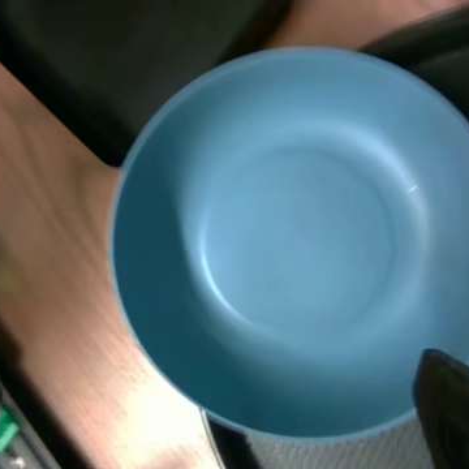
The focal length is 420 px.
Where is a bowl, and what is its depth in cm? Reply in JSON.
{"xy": [310, 242], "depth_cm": 27.0}
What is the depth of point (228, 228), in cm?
28.3
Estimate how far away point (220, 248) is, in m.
0.28
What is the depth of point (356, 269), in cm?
25.7
